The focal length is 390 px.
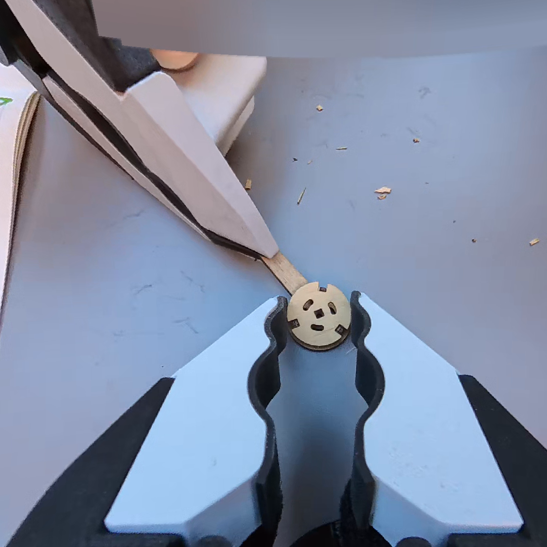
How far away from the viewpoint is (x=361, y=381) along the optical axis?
0.103 metres

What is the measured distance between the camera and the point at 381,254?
162mm

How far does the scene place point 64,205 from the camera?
0.634 ft

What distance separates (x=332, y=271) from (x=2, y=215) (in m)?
0.145

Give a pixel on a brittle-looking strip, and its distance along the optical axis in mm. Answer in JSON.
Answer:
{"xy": [290, 273], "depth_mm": 161}

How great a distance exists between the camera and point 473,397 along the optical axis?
79 millimetres

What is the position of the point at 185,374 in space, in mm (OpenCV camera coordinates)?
(-21, 26, 97)

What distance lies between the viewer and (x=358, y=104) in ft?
0.612

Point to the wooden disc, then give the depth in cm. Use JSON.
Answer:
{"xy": [318, 319], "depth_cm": 14.4}

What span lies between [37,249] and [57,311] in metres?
0.030

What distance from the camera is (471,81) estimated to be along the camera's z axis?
0.593ft

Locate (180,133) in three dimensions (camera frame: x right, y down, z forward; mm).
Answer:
(-25, -39, 127)

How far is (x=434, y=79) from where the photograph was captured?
0.604 ft

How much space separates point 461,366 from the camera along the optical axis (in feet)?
0.463

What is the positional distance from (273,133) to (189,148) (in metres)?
0.069
